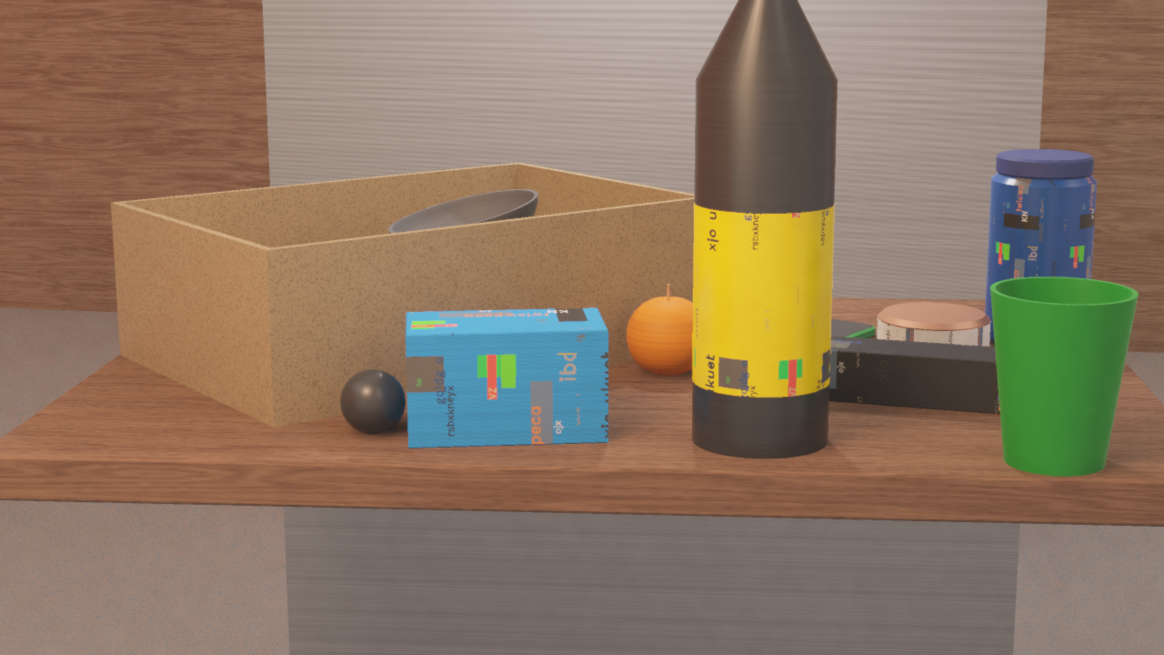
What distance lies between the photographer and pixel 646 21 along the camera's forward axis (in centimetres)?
184.0

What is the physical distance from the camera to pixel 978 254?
1.864 metres

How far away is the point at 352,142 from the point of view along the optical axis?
1892 mm

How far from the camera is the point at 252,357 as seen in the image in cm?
121.6

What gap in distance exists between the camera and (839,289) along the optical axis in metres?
1.884

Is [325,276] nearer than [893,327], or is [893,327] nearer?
[325,276]

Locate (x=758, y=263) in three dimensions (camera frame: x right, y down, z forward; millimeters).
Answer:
(108, -39, 1101)

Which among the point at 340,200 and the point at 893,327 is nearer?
the point at 893,327

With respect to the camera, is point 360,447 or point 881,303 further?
point 881,303

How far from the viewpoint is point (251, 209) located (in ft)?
4.742

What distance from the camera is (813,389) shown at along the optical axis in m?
1.130

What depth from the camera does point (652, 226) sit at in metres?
1.368

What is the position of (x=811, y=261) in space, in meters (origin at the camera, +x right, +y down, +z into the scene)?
(0.141, -0.041, 1.109)

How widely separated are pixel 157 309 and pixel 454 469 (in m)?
0.335

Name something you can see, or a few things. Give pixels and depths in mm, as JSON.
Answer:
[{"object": "cup", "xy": [1059, 369], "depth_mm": 1069}, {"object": "ball", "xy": [373, 401], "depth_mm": 1163}]

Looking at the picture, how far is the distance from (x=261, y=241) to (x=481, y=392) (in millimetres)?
380

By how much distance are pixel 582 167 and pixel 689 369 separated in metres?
0.589

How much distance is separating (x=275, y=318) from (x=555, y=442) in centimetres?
20.4
